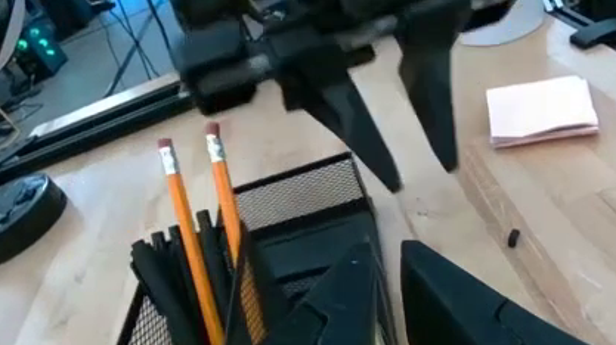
(1) Estimate how far from the lens pixel <55, 319> is. A rough figure will do. Write numbers in words.
Solution: Forty-one centimetres.
(2) What's the camera's distance to pixel <445, 189>? A rough figure will do. Write numbers in words.
Solution: Thirty-five centimetres.
(3) Could you work out the distance between pixel <55, 319> and pixel <477, 328>? A rough figure will do. Write numbers in words.
Solution: Forty-two centimetres.
(4) What's the camera's distance to pixel <477, 328>? A rough figure will do. Write numbers in words.
Solution: Six centimetres.
(5) Am I right that pixel <353, 267> is closer to the camera than pixel <507, 106>, or not? (yes/no)
Solution: Yes.
(6) Which one is less deep in the scene, pixel <525, 249> or pixel <375, 201>?
Solution: Pixel <525, 249>.
(7) Could you tell me how far apart pixel <445, 189> and pixel <525, 249> really are? A rough figure will do. Write numbers in words.
Solution: Eight centimetres.
